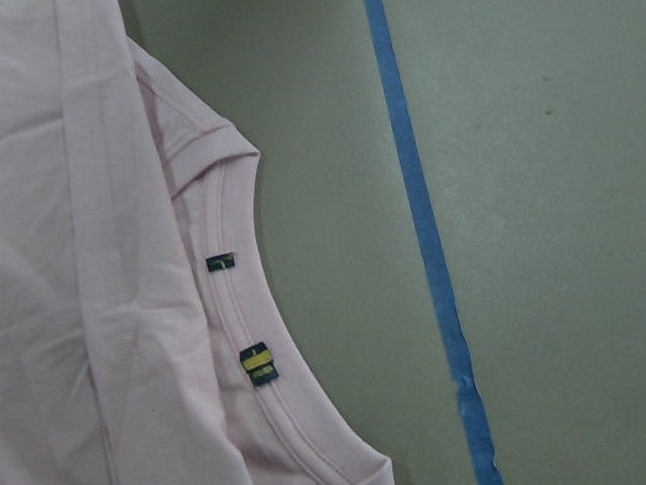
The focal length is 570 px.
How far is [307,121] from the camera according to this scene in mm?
291

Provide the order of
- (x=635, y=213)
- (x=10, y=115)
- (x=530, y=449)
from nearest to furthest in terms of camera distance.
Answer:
(x=530, y=449)
(x=635, y=213)
(x=10, y=115)

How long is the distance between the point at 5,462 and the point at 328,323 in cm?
14.1

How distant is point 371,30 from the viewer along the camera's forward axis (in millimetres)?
314

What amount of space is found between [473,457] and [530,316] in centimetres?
6.5

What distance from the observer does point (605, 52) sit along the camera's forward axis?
30.3 centimetres

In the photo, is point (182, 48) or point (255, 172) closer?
point (255, 172)

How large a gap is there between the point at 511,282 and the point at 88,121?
0.726 feet

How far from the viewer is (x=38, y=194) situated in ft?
0.91

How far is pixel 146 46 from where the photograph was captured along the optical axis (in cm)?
31.4

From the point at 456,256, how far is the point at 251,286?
9.3 centimetres

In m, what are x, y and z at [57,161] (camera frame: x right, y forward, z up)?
(-0.132, 0.285, 0.040)

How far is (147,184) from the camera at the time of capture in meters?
0.28

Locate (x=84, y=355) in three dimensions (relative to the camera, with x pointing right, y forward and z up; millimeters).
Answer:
(-102, 244, -48)

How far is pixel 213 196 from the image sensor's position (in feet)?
0.90

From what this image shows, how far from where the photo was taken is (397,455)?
22.5cm

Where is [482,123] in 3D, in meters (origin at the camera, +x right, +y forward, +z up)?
(0.080, 0.287, 0.060)

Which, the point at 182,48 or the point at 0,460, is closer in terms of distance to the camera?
the point at 0,460

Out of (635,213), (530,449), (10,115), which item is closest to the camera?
(530,449)

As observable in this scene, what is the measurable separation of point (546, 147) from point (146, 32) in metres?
0.22

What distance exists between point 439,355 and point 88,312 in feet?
0.50

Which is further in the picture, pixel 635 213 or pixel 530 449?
pixel 635 213

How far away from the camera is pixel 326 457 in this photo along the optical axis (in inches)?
8.82
